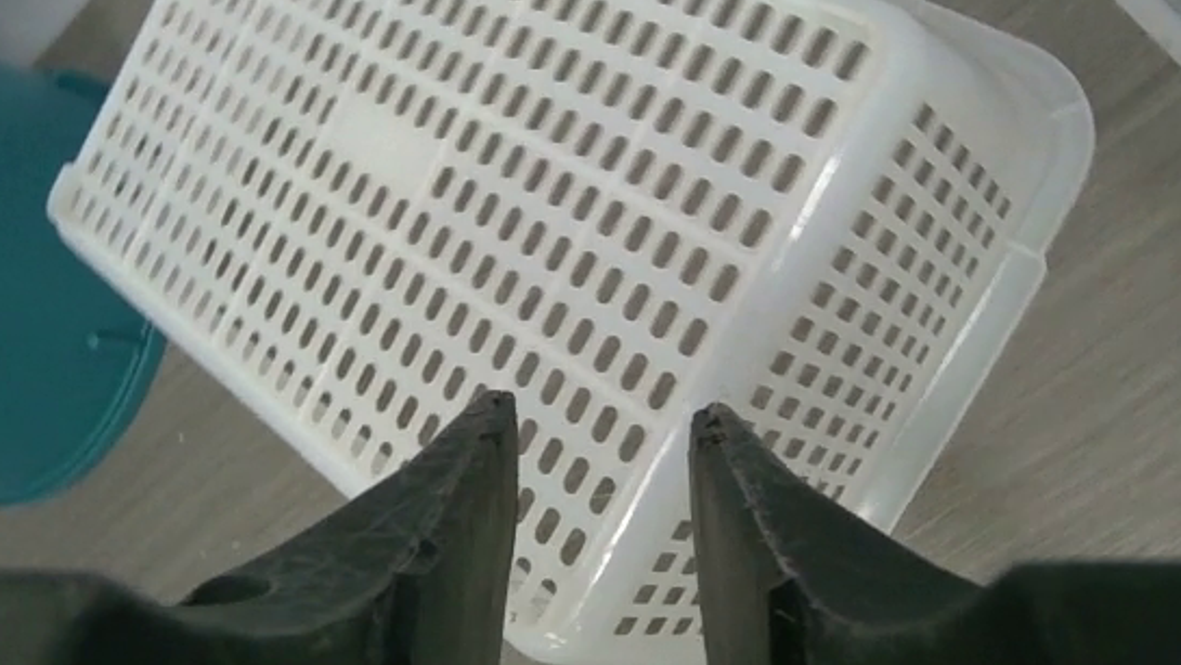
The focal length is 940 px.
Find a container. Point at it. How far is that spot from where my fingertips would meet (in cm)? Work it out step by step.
Where the fingertips would meet: at (599, 420), depth ≈ 14.9 cm
Container: at (531, 144), depth ≈ 26.7 cm
Ahead = object depth - fingertip depth = 26.7 - 14.9 = 11.8 cm
Right of the fingertips ≈ -2.2 cm
Down from the fingertips ≈ -6.4 cm
Straight-line distance = √(ahead² + right² + down²) = √(11.8² + (-2.2)² + (-6.4)²) = 13.6 cm
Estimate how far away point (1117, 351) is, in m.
0.28
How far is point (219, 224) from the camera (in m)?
0.32
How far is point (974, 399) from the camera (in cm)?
30.2
